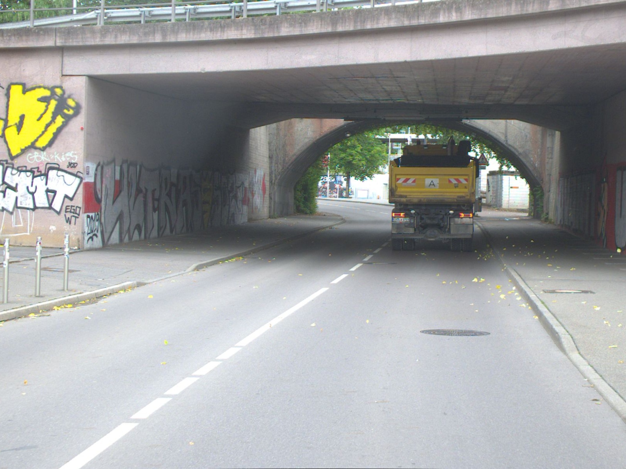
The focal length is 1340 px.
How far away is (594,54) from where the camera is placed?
2758cm

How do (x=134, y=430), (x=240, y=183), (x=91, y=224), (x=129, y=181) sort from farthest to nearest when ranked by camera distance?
1. (x=240, y=183)
2. (x=129, y=181)
3. (x=91, y=224)
4. (x=134, y=430)

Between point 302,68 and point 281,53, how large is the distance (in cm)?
69

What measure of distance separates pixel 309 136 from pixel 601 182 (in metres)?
25.8

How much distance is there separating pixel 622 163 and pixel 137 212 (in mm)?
14543

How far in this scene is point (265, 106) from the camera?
49878mm

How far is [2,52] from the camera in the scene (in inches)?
1378

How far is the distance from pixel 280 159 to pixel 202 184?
22119 millimetres

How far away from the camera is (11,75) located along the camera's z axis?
35.0m

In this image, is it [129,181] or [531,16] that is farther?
[129,181]

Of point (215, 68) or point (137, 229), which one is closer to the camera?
point (215, 68)

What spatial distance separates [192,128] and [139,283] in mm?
22047

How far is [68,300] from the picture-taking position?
20.0 meters

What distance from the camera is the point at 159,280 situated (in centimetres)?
2652

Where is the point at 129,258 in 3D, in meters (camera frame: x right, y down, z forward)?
(-4.27, 0.55, 31.21)

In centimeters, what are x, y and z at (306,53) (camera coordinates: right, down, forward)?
(-15, -418, 3114)

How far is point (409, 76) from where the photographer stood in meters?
33.6

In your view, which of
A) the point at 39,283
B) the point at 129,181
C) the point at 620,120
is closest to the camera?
the point at 39,283

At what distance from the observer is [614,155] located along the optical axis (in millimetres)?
42263

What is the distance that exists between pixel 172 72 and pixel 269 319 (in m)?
16.0

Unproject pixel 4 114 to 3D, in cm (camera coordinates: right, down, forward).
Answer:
(-805, -310, 3497)

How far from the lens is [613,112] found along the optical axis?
141 feet
